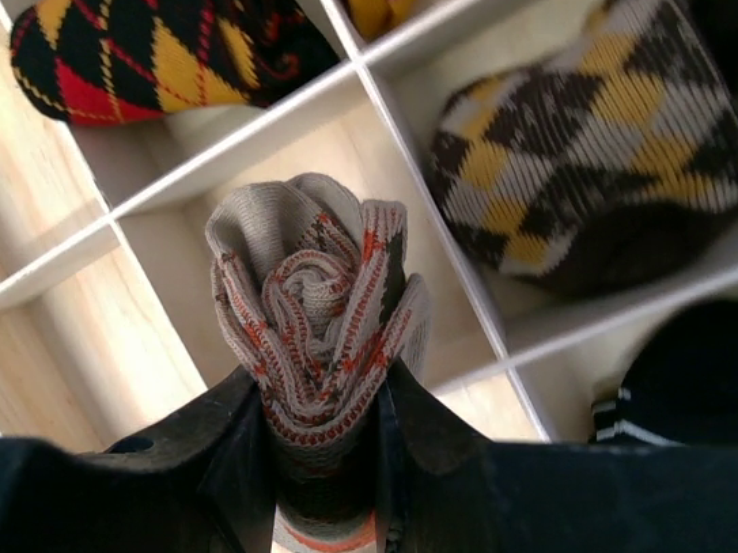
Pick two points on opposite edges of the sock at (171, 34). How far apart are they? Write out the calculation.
Real size ≈ 10.2 cm
Endpoints: (12, 53), (306, 18)
Apparent size = √((306 − 12)² + (53 − 18)²) = 296 px
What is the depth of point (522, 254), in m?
0.171
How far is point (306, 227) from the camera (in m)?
0.126
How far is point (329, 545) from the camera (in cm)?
12.2
